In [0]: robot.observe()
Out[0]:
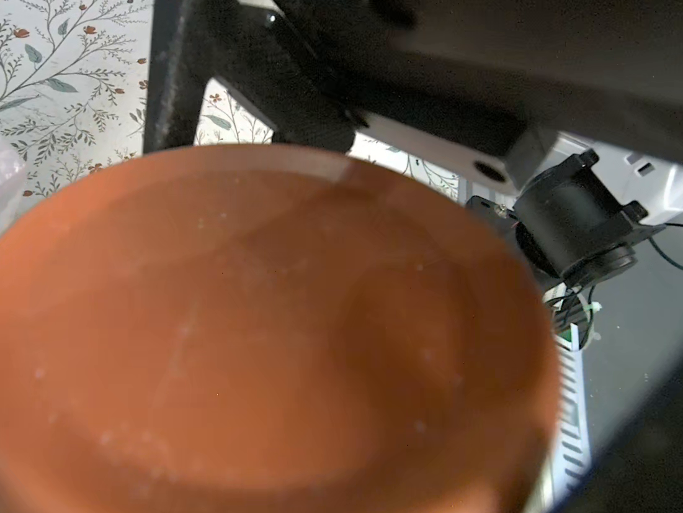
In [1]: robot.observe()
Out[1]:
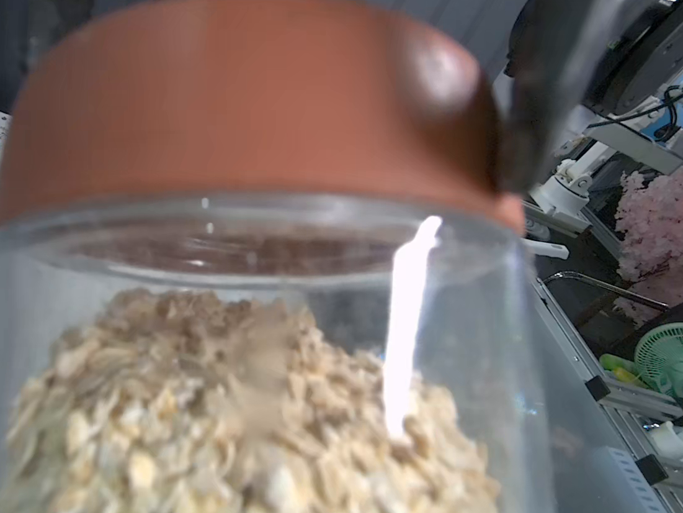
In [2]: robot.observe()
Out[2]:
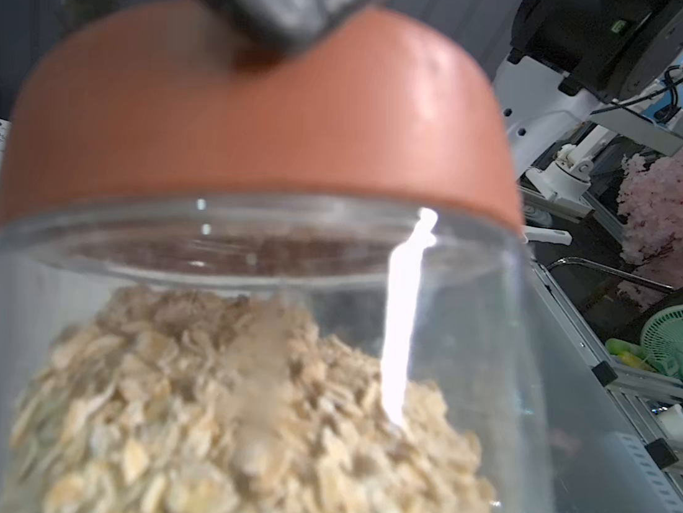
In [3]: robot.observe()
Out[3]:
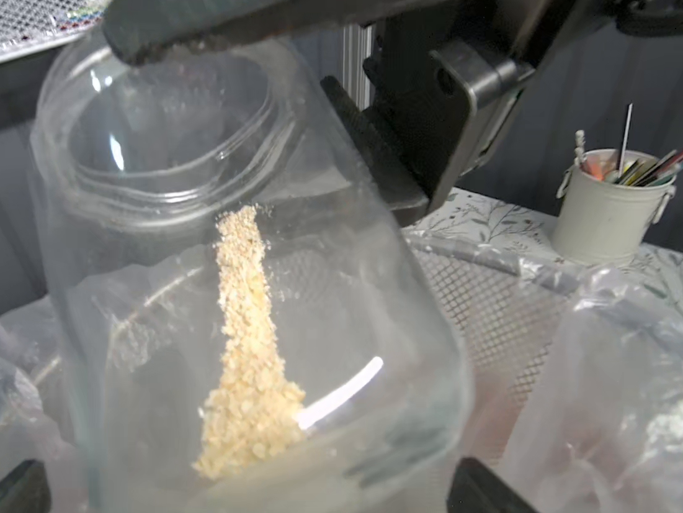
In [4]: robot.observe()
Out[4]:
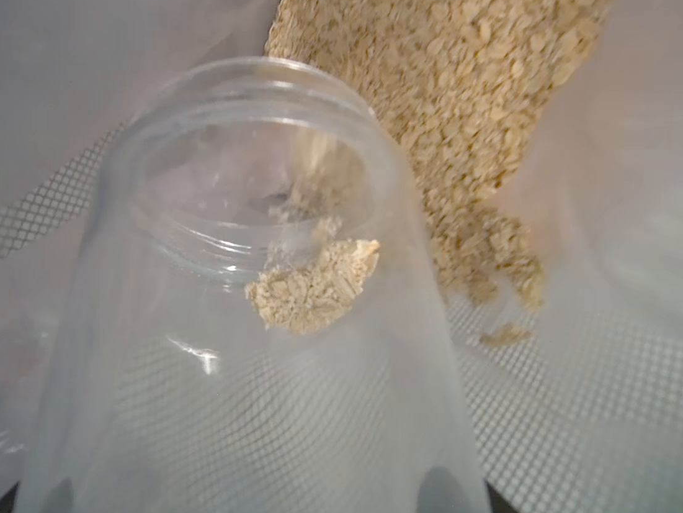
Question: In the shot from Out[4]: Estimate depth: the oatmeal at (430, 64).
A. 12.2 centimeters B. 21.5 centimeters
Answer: B

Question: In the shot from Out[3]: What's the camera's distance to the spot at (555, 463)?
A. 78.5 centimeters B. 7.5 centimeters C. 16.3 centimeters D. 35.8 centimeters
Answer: C

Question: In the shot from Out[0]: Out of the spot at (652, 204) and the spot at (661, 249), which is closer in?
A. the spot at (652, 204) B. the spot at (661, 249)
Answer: A

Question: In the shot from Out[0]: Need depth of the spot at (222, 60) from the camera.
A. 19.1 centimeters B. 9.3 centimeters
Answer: B

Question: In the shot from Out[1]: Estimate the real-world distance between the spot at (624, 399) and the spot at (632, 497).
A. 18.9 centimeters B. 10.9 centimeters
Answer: A

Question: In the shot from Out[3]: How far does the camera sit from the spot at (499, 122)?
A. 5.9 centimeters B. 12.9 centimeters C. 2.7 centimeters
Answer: B

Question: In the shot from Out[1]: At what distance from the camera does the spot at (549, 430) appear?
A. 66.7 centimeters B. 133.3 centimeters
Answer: A

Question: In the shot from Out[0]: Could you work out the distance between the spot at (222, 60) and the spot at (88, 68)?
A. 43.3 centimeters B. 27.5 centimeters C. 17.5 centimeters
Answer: A

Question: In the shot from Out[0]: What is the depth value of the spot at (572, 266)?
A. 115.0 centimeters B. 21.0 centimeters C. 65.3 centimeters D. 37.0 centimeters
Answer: D

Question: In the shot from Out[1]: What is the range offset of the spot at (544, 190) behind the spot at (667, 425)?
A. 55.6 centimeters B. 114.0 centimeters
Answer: A

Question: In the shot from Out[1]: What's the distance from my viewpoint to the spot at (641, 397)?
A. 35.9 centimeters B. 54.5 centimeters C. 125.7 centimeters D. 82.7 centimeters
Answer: D

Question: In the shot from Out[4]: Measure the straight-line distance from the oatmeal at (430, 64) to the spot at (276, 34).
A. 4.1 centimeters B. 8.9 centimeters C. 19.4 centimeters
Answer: B

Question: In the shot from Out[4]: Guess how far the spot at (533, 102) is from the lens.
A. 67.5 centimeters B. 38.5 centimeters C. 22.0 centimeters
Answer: C

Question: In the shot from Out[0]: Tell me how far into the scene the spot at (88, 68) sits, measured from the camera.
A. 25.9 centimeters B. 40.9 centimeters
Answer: B

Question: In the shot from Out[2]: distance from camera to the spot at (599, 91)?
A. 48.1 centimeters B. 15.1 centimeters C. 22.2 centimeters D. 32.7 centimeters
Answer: D

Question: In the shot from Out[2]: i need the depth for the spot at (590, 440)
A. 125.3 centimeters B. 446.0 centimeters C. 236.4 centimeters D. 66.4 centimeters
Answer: D

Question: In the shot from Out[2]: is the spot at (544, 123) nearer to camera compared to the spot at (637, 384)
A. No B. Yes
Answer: B

